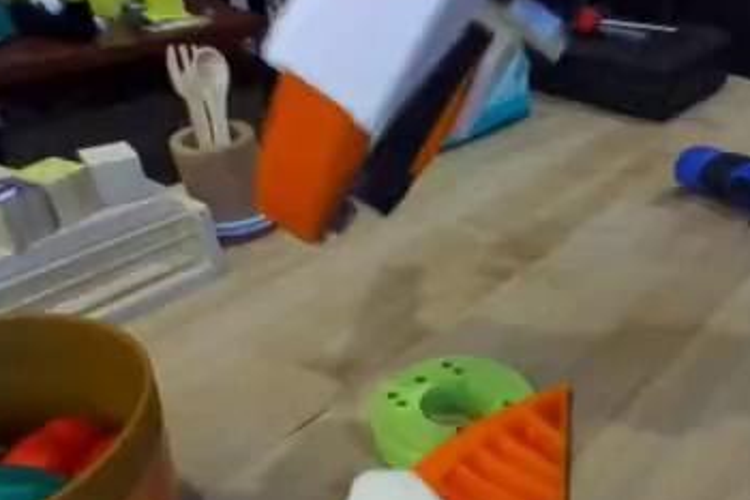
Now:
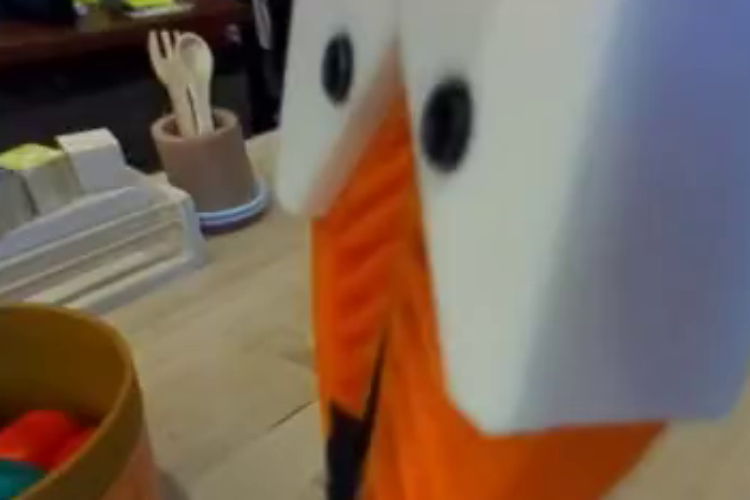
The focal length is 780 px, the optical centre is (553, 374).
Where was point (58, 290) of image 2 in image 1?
[80, 301]
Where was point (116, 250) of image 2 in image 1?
[136, 260]
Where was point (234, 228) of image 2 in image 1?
[251, 238]
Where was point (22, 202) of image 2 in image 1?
[44, 215]
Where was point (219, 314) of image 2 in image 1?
[236, 323]
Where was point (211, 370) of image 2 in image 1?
[228, 378]
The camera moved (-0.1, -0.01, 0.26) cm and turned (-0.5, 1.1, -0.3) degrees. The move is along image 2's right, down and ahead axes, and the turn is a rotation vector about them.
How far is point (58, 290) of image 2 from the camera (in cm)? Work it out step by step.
In image 1: (80, 301)
Lens distortion: small
Without the rotation = (80, 301) rotated by (0.5, -1.1, 0.3) degrees = (59, 291)
Shift in x = 59 - 58 = 1 px, too small to triangulate
Depth by eye ≈ 47.4 cm
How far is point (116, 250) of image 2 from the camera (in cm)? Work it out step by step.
In image 1: (136, 260)
Lens distortion: small
Without the rotation = (136, 260) rotated by (0.5, -1.1, 0.3) degrees = (117, 250)
Shift in x = 117 - 116 = 1 px, too small to triangulate
Depth by eye ≈ 49.7 cm
